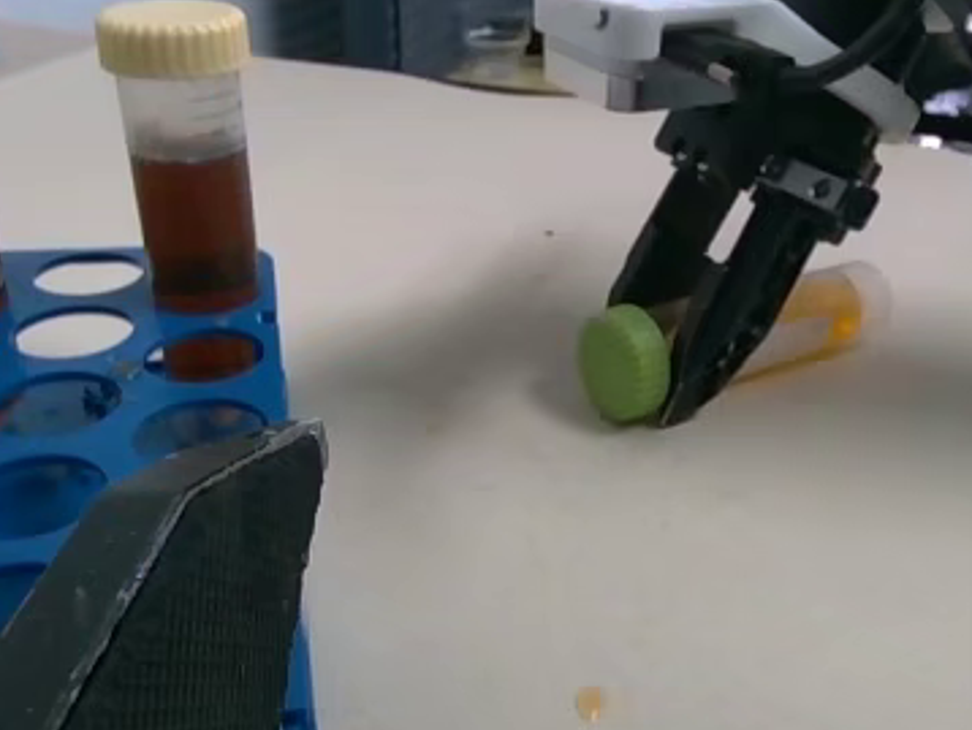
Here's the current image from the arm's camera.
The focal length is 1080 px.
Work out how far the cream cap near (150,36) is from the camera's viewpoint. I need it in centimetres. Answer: Approximately 24.2 centimetres.
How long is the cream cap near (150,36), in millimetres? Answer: 33 millimetres.
